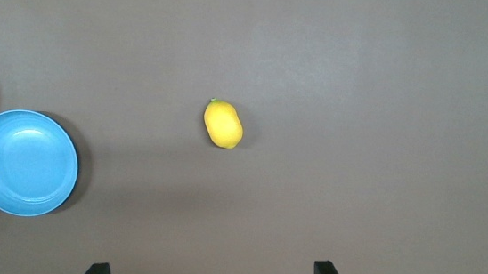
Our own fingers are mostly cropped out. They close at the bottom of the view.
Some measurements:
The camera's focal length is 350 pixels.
> Looking through the gripper camera, what's the vertical distance between the gripper's aim line and the lemon located at column 223, row 124 in m?
up: 0.040 m
> Distance the end effector must still advance to draw even with the lemon located at column 223, row 124 in m?
~0.421 m
